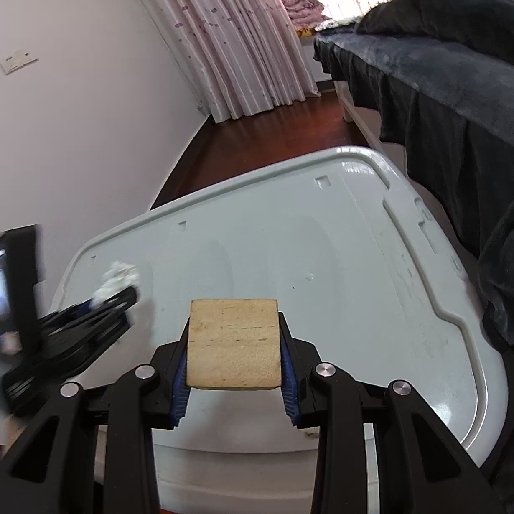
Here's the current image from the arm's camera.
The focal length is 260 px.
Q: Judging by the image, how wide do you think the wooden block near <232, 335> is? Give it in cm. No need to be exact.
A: 3
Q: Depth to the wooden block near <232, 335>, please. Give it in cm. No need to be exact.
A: 9
